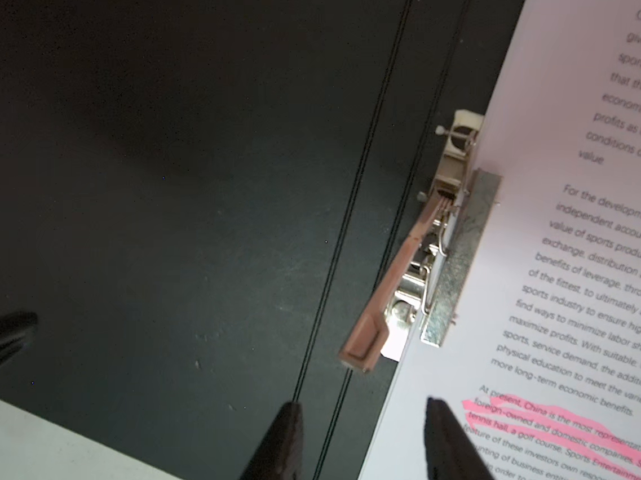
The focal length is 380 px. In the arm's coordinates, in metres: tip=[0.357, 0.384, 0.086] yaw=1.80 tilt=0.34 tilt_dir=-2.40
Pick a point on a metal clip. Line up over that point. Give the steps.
Metal clip: pixel (447, 245)
Spot straight below the gripper: (365, 377)
Error right in the picture ≈ 0.025 m
Error up in the picture ≈ 0.025 m
Picture right, in the arm's axes = (cos(yaw), sin(yaw)) = (cos(1.80), sin(1.80)) = (-0.227, 0.974)
Picture up, in the arm's axes = (-sin(yaw), cos(yaw)) = (-0.974, -0.227)
Move = error right * picture right + error up * picture up = 0.025 * (-0.227, 0.974) + 0.025 * (-0.974, -0.227) = (-0.030, 0.019) m
Target = tip + move = (0.357, 0.384) + (-0.030, 0.019) = (0.327, 0.403) m
Length of the move = sqrt((-0.030)^2 + 0.019^2) = 0.036 m
Lined up to begin with (within 0.02 m)? 0.036 >= 0.02, so no
